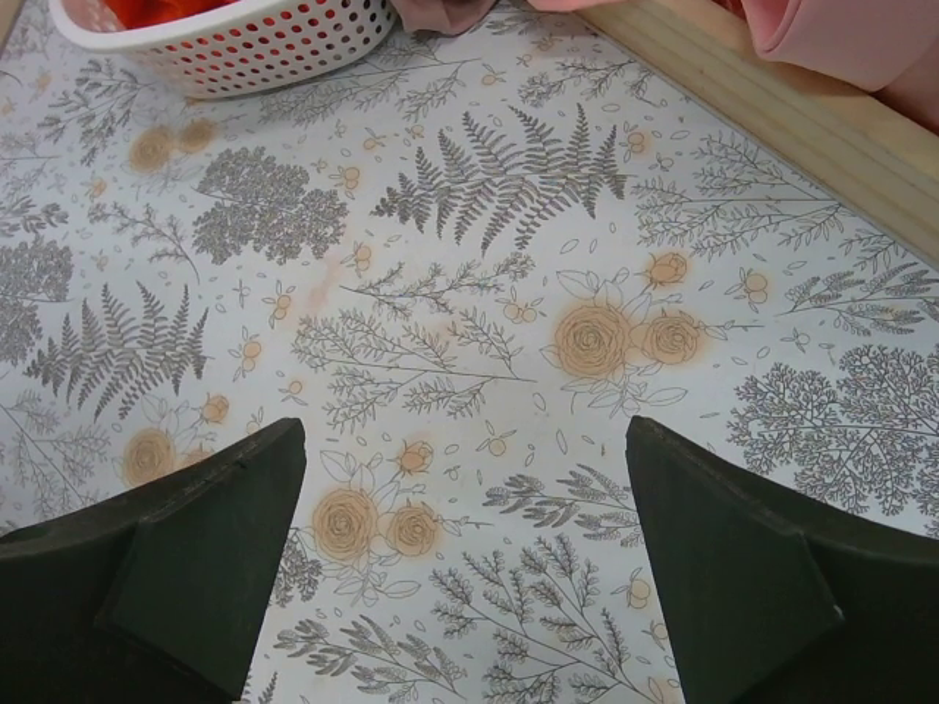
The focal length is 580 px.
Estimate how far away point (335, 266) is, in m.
0.37
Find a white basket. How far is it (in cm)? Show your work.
Location: (242, 47)
Edge pixels: (84, 49), (371, 49)
Size in the image = 371 - 84 = 287 px
Real size ≈ 17.6 cm
Depth = focal length · real size / size in the image = 580 · 17.6 / 287 = 35.6 cm
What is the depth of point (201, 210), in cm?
40.9
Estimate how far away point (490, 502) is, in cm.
30.6
